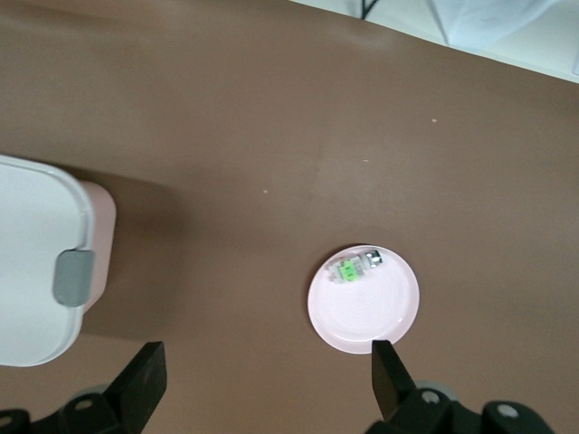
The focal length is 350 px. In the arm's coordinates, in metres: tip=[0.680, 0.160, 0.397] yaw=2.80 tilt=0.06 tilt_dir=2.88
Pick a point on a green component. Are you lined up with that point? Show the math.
Green component: pixel (346, 268)
Where the gripper would land: (268, 228)
Error right in the image ≈ 0.121 m
Error up in the image ≈ -0.064 m
Image right, in the arm's axes = (cos(yaw), sin(yaw)) = (cos(2.80), sin(2.80)) = (-0.942, 0.335)
Image up, in the arm's axes = (-sin(yaw), cos(yaw)) = (-0.335, -0.942)
Move = error right × image right + error up × image up = 0.121 × (-0.942, 0.335) + (-0.064) × (-0.335, -0.942) = (-0.093, 0.101) m
Goal = tip + move = (0.680, 0.160) + (-0.093, 0.101) = (0.587, 0.261) m
Distance to move = √((-0.093)² + 0.101²) = 0.137 m
Lined up (within 0.02 m)? 0.137 ≥ 0.02, so no
